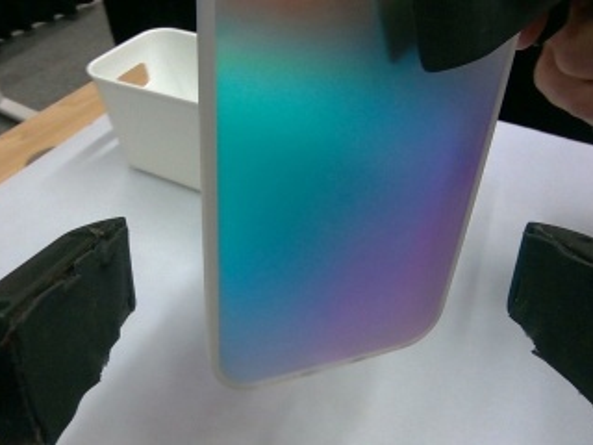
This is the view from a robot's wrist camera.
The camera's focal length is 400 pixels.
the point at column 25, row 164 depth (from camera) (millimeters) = 397
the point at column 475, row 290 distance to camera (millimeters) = 293
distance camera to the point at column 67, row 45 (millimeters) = 1944
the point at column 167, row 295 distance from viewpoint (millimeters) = 276
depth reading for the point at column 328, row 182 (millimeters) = 103
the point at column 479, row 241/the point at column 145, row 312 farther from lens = point at column 479, row 241
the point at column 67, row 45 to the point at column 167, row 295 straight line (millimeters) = 2176
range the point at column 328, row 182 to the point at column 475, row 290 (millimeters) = 232
